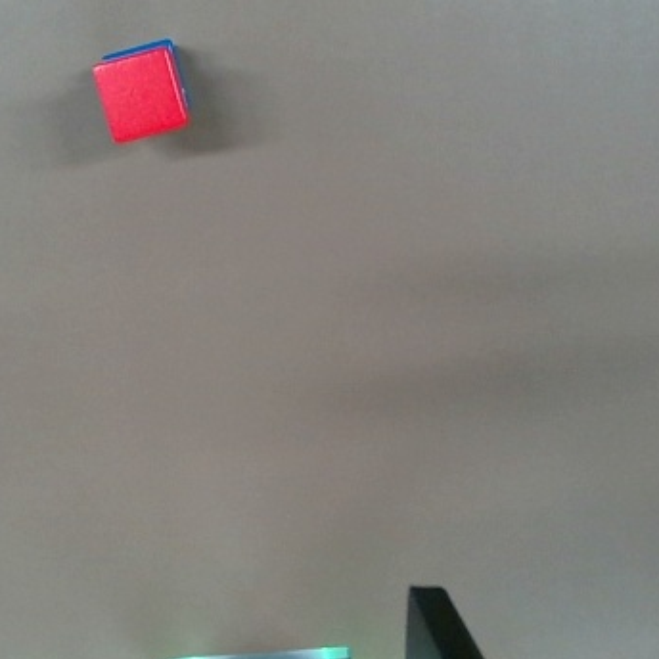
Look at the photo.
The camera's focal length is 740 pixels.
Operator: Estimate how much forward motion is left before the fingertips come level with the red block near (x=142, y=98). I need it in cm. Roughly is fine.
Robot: ~35 centimetres
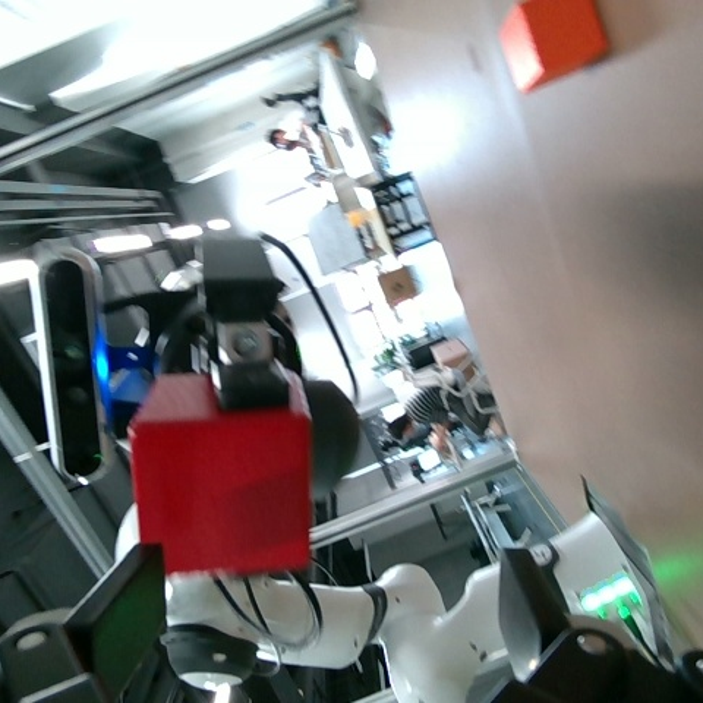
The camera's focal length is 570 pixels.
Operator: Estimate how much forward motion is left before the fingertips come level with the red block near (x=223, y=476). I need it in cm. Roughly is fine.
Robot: ~4 centimetres
